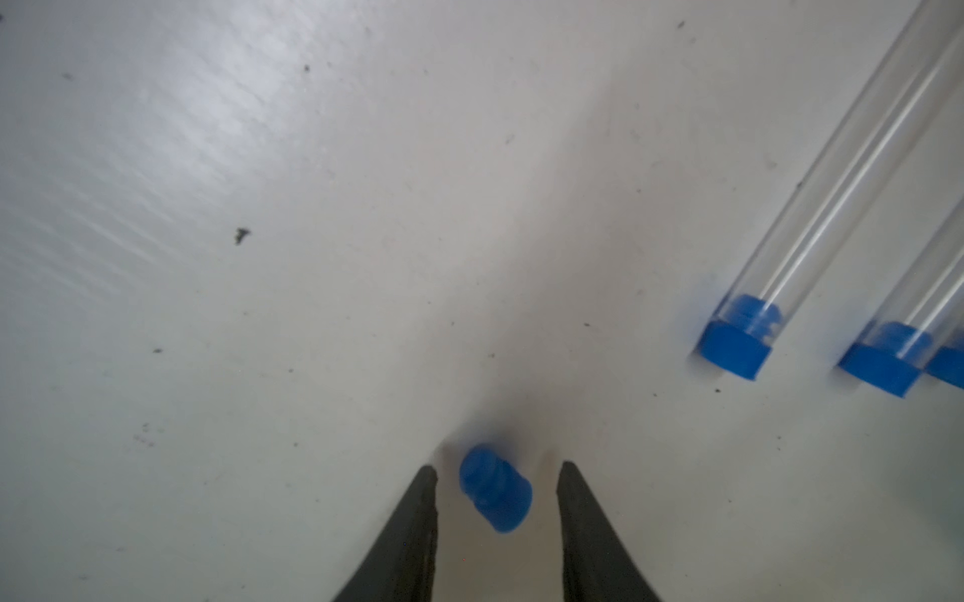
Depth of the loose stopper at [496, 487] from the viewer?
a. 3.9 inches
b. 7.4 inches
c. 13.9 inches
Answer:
a.
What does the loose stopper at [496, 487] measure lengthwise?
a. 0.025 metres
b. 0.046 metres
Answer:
a.
